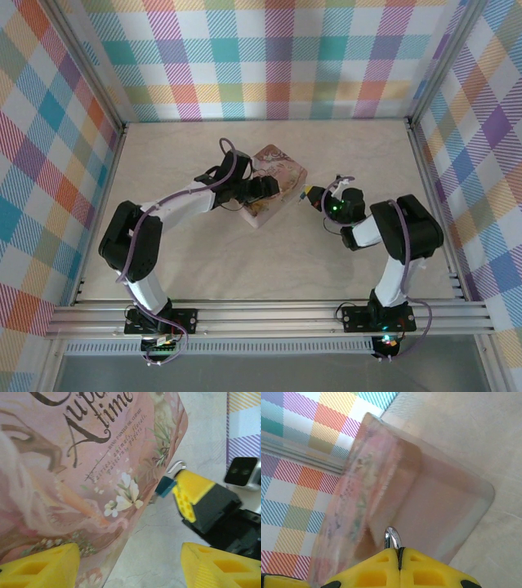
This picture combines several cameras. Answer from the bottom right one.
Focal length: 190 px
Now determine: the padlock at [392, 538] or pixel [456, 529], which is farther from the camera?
Pixel [456, 529]
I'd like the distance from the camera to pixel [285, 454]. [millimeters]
Around 779 mm
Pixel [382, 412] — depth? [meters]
Around 0.532 m
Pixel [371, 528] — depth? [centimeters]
Around 12.1 cm
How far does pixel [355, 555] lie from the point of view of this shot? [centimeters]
Around 12.8 cm
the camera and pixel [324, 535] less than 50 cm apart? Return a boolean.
True
